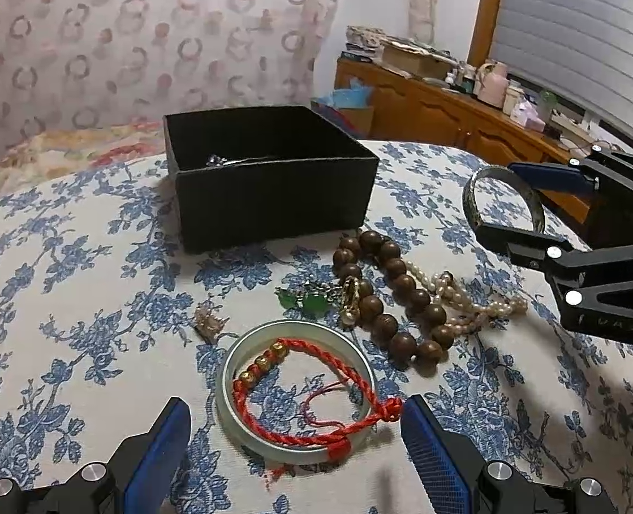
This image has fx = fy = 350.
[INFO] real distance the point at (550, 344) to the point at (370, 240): 14.5 cm
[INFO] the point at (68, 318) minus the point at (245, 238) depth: -6.2 cm
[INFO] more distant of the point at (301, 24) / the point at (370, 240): the point at (301, 24)
